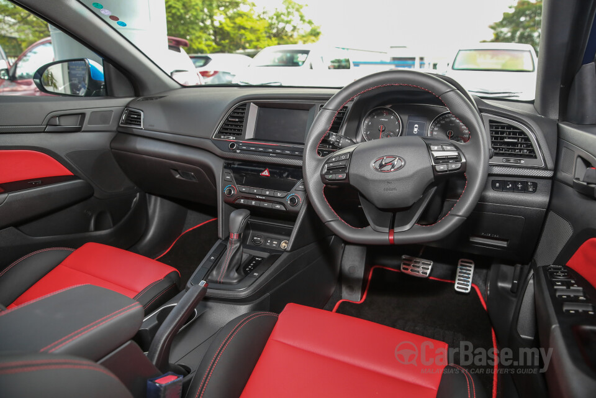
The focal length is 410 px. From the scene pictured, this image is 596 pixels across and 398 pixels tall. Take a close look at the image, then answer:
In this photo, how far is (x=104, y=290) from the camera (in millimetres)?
827

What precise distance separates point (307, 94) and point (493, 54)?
1253 millimetres

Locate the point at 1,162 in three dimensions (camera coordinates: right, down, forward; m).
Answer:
(-1.45, -0.18, 2.01)

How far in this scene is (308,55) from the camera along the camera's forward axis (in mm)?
3869

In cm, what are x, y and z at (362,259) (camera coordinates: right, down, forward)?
(40, 37, 253)

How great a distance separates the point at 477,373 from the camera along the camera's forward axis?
187 centimetres

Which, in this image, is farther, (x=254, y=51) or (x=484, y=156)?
(x=254, y=51)

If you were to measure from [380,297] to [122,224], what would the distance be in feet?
5.57

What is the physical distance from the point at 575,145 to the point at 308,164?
3.22ft

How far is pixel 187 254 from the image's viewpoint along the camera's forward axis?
2.84 m

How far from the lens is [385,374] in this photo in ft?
3.54

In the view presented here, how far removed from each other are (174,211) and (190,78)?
3.09 feet

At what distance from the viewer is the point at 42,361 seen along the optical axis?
21.5 inches

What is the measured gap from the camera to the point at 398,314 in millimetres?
2271

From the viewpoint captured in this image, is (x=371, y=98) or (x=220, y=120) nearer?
(x=371, y=98)

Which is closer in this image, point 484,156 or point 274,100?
point 484,156

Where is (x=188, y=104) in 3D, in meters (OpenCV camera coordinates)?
(-0.63, -0.54, 2.35)

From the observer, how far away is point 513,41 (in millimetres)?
2289

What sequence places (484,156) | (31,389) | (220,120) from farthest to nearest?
(220,120)
(484,156)
(31,389)

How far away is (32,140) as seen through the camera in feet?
6.98

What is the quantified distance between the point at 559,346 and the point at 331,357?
22.3 inches

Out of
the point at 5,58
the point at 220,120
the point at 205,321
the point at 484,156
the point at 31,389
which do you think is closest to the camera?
the point at 31,389

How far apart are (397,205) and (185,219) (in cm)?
206
